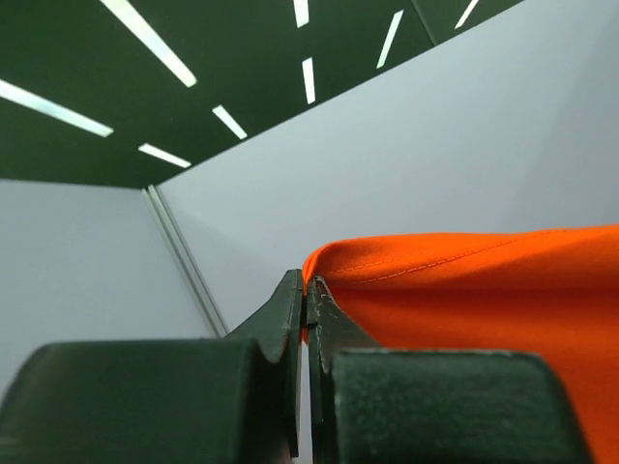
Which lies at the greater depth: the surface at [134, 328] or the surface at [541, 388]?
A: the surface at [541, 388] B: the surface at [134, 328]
B
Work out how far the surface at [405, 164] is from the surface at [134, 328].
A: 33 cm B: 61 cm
B
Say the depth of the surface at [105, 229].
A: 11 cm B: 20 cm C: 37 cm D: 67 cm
D
